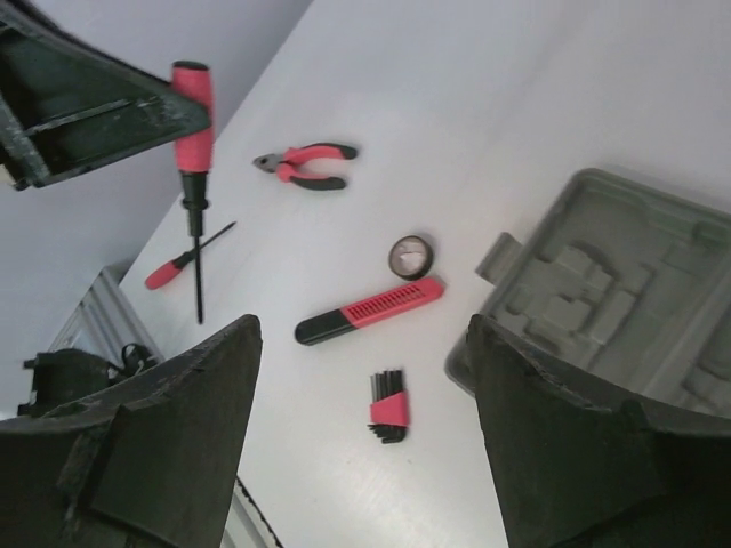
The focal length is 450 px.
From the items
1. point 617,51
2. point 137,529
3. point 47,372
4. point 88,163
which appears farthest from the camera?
point 47,372

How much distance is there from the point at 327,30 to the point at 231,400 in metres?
0.650

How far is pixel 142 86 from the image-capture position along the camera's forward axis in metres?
0.214

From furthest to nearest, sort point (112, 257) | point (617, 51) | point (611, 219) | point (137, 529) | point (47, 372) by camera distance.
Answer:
point (112, 257)
point (47, 372)
point (617, 51)
point (611, 219)
point (137, 529)

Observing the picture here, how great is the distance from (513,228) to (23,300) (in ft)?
2.395

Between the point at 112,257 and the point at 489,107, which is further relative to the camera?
the point at 112,257

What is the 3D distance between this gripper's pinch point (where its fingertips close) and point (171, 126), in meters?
0.156

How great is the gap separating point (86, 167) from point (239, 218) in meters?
0.385

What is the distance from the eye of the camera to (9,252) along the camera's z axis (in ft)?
2.105

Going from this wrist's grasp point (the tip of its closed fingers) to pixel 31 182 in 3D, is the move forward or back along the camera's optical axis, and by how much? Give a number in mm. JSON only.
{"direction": "forward", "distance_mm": 56}

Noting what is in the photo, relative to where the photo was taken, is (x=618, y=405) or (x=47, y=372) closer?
(x=618, y=405)

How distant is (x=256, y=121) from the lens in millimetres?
651

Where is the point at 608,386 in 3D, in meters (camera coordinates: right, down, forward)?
(0.048, 0.023, 0.089)

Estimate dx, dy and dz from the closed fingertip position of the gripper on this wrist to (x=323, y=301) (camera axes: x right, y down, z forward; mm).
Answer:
(-46, 13, 326)

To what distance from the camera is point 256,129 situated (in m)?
0.644

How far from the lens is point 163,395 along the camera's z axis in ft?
0.268

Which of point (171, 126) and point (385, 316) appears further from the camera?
point (385, 316)

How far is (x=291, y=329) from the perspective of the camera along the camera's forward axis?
0.487 metres

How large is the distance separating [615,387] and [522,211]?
1.072 feet

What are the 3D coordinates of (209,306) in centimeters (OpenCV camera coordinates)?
(-20.4, 4.2, 56.9)

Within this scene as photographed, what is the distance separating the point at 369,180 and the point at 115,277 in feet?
1.597

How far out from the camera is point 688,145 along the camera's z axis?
34.2 centimetres

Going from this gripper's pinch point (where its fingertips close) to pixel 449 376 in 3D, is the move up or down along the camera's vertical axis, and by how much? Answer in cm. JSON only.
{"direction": "down", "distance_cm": 6.5}

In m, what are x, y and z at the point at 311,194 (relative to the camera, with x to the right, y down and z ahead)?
(-0.070, -0.096, 0.540)

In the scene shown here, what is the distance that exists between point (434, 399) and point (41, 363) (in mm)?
382

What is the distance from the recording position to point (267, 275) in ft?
1.749

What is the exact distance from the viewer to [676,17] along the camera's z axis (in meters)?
0.380
